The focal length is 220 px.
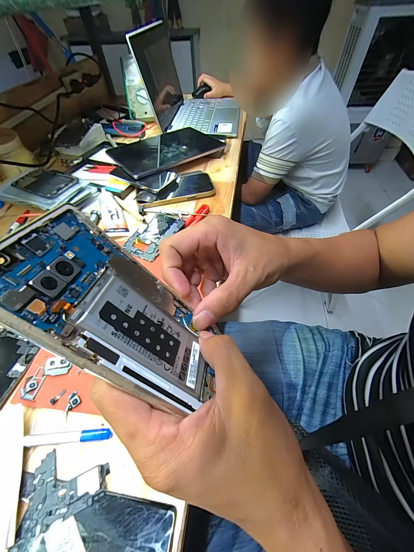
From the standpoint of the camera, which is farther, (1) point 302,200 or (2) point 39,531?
(1) point 302,200

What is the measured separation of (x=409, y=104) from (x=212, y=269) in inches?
34.25

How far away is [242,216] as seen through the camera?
0.699 metres

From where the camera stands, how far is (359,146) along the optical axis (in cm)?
160.2

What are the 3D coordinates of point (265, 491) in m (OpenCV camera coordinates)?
(0.028, 0.103, 0.104)

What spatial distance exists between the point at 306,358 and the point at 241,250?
0.950ft

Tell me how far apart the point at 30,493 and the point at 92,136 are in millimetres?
729

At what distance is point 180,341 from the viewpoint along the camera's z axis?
0.476 feet

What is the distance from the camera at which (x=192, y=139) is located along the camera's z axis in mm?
573

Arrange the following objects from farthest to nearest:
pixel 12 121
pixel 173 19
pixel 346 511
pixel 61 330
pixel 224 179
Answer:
1. pixel 173 19
2. pixel 12 121
3. pixel 224 179
4. pixel 346 511
5. pixel 61 330

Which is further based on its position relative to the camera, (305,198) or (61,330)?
(305,198)

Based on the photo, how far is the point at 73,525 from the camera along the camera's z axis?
0.583 feet

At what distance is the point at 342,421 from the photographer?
206mm

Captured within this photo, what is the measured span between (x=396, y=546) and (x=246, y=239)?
31.2cm

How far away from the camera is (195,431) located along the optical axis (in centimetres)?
10.9

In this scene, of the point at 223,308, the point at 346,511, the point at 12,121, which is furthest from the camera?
the point at 12,121

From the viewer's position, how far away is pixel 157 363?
4.90 inches

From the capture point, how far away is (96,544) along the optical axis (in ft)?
0.562

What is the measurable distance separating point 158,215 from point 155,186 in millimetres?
85

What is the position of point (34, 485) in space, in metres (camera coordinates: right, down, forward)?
(-0.153, 0.185, 0.194)

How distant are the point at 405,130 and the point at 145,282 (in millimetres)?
903

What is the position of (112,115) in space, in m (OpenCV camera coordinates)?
(-0.325, -0.552, 0.755)

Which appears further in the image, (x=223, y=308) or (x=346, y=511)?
(x=346, y=511)
